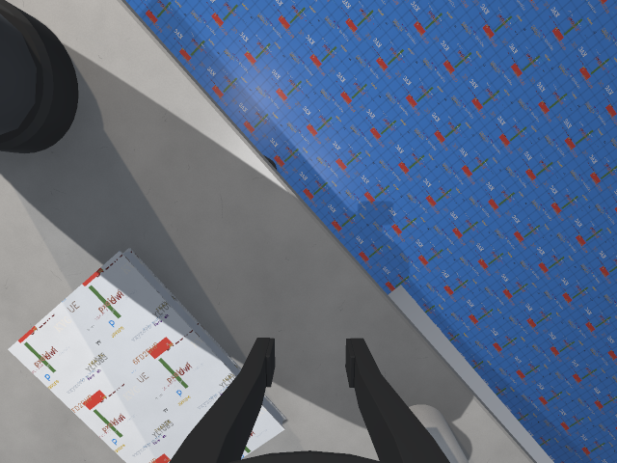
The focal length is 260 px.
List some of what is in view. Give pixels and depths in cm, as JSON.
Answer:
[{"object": "book", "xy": [134, 363], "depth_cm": 19.7}]

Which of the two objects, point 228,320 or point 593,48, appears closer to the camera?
point 228,320

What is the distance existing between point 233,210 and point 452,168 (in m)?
1.06

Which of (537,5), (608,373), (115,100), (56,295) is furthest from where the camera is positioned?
(608,373)

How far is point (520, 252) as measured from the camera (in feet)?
3.50

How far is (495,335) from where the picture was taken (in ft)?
3.71

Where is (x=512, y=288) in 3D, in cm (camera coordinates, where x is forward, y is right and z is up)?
(109.3, 84.7, -23.8)

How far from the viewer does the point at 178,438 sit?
0.21 metres

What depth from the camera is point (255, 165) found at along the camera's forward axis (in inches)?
7.09

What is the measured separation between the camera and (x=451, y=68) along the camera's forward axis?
37.86 inches

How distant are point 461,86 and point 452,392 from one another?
1.11m

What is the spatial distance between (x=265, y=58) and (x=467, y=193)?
3.038ft

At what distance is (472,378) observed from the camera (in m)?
0.58

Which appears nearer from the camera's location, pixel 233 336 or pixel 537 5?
pixel 233 336

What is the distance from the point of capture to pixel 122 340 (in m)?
0.19

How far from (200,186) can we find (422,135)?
1.02m

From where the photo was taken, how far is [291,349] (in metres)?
0.20

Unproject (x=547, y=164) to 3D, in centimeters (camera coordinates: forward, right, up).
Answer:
(100.7, 91.3, 25.6)
